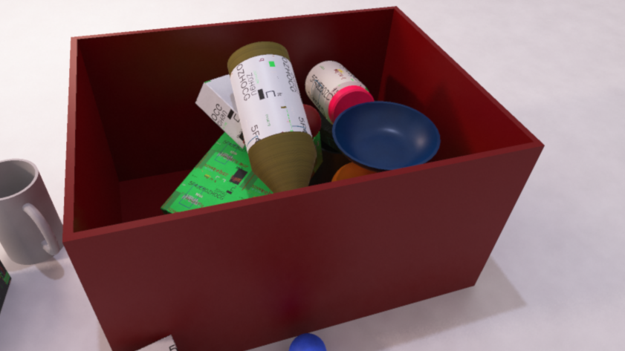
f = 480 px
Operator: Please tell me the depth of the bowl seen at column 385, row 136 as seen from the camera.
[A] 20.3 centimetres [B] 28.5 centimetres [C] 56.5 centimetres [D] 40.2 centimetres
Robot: C
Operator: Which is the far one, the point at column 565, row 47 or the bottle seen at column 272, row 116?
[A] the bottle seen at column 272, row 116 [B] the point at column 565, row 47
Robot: B
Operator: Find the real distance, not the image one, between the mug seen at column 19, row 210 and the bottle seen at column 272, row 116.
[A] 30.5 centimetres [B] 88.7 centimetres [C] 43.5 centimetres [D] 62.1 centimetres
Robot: A
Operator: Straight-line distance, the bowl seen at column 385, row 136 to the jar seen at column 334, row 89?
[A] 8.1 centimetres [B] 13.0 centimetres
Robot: A
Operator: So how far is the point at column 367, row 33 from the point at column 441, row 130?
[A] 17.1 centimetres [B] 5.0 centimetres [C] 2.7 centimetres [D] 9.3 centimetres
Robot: A
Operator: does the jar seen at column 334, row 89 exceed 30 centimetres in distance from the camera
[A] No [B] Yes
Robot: B
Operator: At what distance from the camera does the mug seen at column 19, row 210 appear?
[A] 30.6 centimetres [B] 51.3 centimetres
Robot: B
